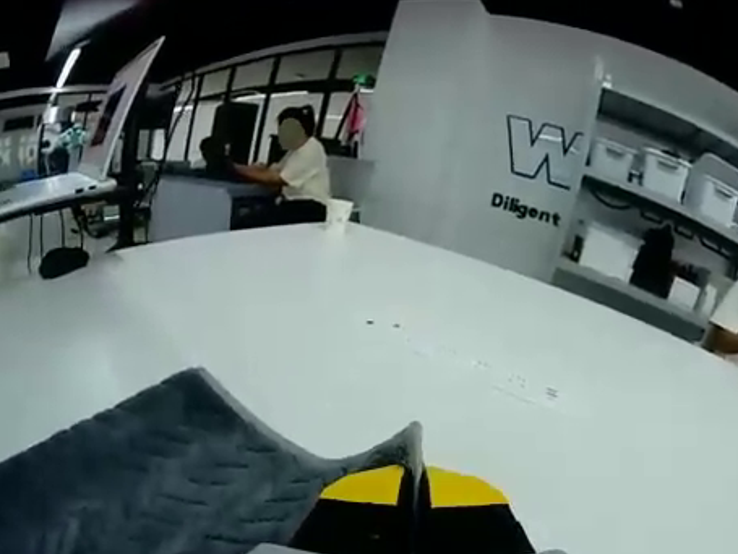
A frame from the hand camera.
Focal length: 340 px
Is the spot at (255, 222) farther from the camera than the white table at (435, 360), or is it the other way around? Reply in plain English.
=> Given the spot at (255, 222) and the white table at (435, 360), the farther one from the lens is the spot at (255, 222).
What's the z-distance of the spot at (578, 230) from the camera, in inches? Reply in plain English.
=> The depth of the spot at (578, 230) is 77 inches.
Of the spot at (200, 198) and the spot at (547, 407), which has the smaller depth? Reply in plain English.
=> For the spot at (200, 198) versus the spot at (547, 407), closer to the camera is the spot at (547, 407).
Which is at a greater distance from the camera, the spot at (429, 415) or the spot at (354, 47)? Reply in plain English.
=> In terms of distance to the camera, between the spot at (429, 415) and the spot at (354, 47) the larger belongs to the spot at (354, 47).
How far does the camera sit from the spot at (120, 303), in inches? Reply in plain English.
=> From the lens, the spot at (120, 303) is about 13 inches away.
